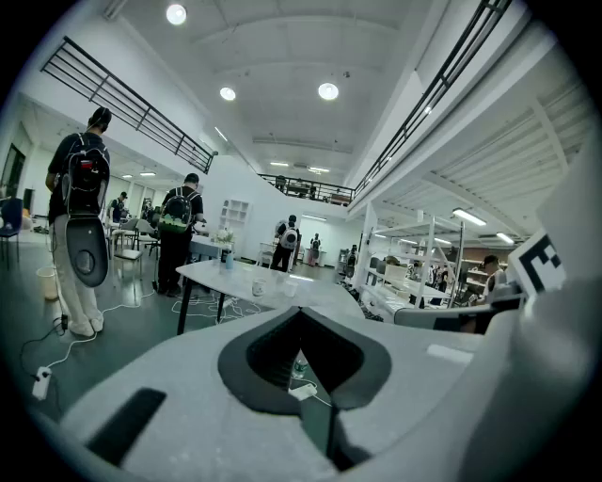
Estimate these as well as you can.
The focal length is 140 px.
Prompt: Is distance camera to the spot at (227, 238) smaller than 0.5 m?
Response: nope

Prompt: From the camera, how far is the spot at (387, 313), in metres?
Response: 2.11 m

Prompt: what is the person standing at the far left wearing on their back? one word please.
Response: backpack

Prompt: Looking at this photo, what's the depth of the spot at (258, 288), in metres?
Response: 0.67 m

Prompt: Of the spot at (238, 193) and the spot at (235, 263), which has the smaller depth?
Response: the spot at (235, 263)

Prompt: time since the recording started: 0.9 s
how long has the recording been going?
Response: it has been going for 0.9 s.

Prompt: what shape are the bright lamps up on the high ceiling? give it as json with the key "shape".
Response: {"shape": "round"}

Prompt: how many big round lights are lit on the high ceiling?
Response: there are three big round lights.

